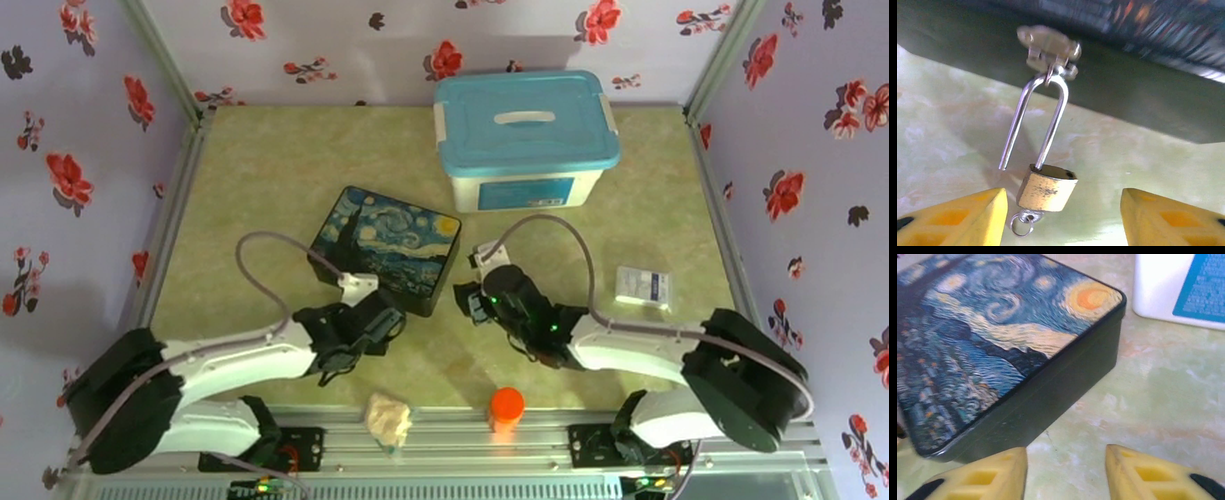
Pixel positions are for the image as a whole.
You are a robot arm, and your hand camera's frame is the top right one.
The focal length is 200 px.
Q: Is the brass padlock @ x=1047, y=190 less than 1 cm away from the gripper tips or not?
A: No
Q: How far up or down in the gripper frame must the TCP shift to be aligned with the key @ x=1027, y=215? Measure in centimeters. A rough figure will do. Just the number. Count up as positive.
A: -4
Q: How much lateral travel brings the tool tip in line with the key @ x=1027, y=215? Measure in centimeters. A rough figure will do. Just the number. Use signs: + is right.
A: -2
